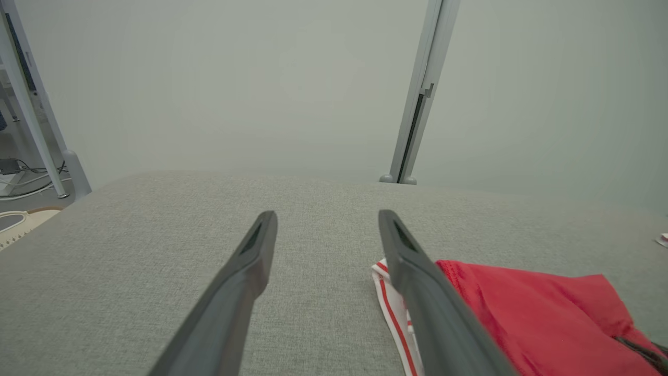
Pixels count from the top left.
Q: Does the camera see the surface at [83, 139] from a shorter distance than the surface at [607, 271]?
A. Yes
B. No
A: B
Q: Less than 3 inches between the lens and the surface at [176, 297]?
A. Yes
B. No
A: B
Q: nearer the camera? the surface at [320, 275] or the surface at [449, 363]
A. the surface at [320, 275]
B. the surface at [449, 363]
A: B
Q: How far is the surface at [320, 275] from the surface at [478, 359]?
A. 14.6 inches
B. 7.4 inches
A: B
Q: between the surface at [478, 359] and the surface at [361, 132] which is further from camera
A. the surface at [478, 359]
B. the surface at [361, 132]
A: B
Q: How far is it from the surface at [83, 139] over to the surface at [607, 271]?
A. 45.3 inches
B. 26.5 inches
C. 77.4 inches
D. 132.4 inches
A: A
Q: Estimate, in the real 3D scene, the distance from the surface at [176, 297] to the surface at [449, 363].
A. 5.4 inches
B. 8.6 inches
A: B
